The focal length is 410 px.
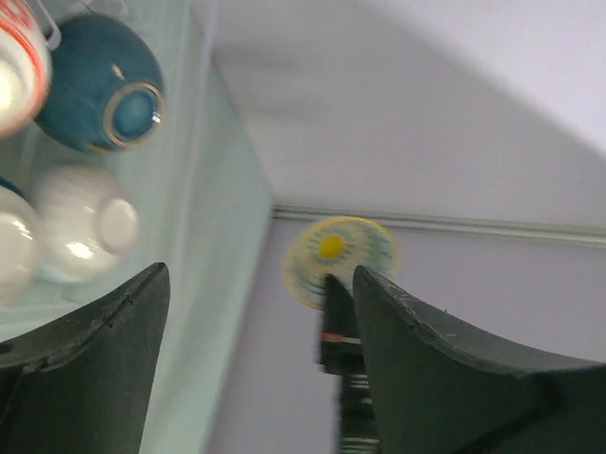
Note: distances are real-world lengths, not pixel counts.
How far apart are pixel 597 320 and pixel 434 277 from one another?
295 mm

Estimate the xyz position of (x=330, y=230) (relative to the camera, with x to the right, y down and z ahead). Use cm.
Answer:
(3.0, 0.4, 45.4)

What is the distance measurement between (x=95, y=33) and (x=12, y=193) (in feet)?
0.469

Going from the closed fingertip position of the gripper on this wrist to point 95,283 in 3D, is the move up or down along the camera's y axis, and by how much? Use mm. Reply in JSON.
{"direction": "down", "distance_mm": 48}

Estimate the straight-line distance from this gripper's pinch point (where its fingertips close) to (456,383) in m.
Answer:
0.088

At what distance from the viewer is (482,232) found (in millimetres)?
930

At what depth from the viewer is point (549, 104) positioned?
64.0 cm

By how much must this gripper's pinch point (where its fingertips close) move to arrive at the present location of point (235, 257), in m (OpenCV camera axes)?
(-0.127, 0.046, 0.688)

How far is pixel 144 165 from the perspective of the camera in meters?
0.529

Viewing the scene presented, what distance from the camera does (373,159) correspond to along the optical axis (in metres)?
0.826

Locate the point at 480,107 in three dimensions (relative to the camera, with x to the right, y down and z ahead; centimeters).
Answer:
(27.8, -18.9, 66.6)

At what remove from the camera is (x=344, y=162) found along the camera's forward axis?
0.851 meters

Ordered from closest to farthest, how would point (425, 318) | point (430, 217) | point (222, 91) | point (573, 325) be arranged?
point (425, 318) < point (222, 91) < point (573, 325) < point (430, 217)

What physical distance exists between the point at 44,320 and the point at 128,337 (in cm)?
38.2

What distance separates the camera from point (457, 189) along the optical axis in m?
0.858

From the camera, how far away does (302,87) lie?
69.7 cm

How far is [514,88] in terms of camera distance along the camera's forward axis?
24.64 inches

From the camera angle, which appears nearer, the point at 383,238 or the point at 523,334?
the point at 383,238

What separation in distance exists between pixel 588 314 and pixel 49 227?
0.918m

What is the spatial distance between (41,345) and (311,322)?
0.859 meters

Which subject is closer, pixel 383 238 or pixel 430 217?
pixel 383 238

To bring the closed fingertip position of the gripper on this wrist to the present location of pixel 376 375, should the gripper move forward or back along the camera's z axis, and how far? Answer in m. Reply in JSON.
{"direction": "back", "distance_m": 0.028}

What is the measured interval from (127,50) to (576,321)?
890mm

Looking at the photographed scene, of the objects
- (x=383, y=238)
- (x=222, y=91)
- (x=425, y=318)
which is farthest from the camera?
(x=222, y=91)

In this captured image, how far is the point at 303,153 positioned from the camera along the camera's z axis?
2.791 ft

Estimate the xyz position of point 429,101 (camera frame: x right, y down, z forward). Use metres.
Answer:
(0.203, -0.203, 0.677)

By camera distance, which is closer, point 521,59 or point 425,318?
point 425,318
